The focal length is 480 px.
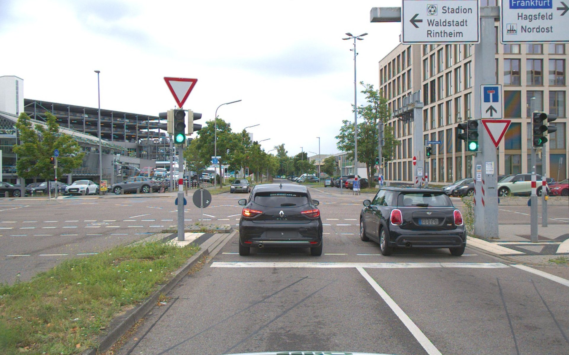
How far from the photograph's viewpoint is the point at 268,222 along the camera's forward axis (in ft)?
29.9

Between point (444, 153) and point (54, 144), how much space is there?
1819 inches

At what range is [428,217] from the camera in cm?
952

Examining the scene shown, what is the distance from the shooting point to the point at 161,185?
2005 inches

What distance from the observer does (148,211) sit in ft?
73.6

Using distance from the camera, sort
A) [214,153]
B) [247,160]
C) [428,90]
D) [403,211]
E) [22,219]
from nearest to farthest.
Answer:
[403,211], [22,219], [214,153], [428,90], [247,160]

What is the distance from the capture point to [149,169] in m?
78.8

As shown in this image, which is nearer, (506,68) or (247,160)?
(506,68)

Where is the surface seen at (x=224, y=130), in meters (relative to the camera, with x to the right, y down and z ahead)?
(-7.45, -4.81, 54.79)

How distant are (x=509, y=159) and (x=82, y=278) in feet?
187

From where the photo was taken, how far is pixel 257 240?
903 cm

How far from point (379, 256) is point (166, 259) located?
4267 mm

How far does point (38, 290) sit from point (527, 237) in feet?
38.4

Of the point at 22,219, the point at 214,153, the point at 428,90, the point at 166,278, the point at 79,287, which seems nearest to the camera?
the point at 79,287

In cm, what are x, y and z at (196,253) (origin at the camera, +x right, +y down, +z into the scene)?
(-176, 141, 904)

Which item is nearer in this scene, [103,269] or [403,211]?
[103,269]

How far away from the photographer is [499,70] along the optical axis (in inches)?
2161

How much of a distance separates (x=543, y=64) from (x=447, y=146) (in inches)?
561

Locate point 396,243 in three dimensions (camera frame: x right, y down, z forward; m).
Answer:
(2.11, 1.29, 9.42)

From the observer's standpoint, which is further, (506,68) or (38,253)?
(506,68)

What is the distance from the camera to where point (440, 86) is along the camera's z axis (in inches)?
2583

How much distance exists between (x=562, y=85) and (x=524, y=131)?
6.85 meters

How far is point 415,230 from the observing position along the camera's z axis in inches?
372
